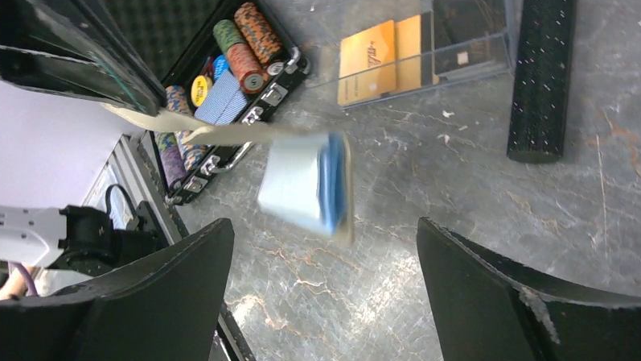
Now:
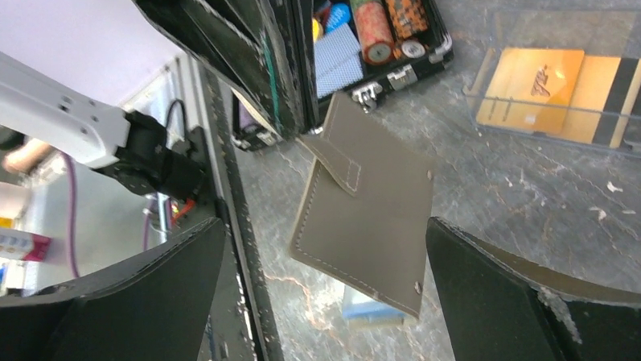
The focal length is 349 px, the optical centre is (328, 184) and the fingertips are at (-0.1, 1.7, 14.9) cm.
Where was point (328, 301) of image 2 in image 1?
[279, 302]
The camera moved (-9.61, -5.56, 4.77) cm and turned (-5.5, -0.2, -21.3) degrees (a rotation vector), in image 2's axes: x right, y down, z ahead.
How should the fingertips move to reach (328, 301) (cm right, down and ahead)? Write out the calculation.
Same point in image 1: (279, 302)
Lens distortion: small
Corrected for the turn = (279, 302) rotated by (5.5, 0.2, 21.3) degrees = (249, 242)
Shift in x = 249 - 328 = -79 px
Pixels from centre = 249 - 328 = -79 px
Depth = (focal length * move right - pixels from centre * move ahead) / shift = (349 * (-9.61) - (-79) * 4.77) / (-79) = (-3353.89 - (-376.83)) / (-79) = -2977.06 / (-79) = 37.7 cm
Right of the camera = (x - centre x) * depth / focal length = (328 - 328) * 37.7 / 349 = 0.0 cm
Down from the camera = (y - centre y) * depth / focal length = (301 - 184) * 37.7 / 349 = 12.6 cm
Offset = (right, down, depth) - fingertips = (0.0, 12.6, 37.7) - (-0.1, 1.7, 14.9) = (0.1, 10.9, 22.8) cm
Between the fingers? no
